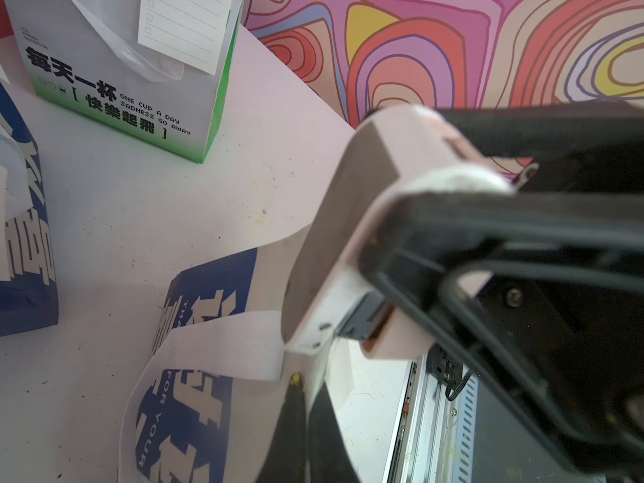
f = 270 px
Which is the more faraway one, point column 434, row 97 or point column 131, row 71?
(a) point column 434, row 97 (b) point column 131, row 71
(a) point column 434, row 97
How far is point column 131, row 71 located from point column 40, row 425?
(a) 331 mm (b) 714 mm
(a) 331 mm
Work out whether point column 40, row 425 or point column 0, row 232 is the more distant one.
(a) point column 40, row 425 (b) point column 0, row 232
(a) point column 40, row 425
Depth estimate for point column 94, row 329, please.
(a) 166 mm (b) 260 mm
(b) 260 mm
